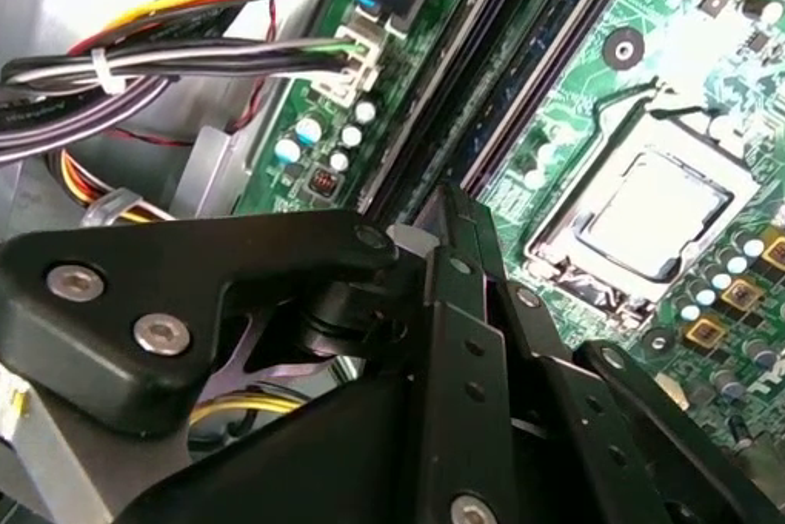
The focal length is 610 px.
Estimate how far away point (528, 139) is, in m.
0.19
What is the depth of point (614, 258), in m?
0.20
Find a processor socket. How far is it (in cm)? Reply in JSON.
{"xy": [654, 191], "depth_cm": 19.0}
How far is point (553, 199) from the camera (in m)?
0.20
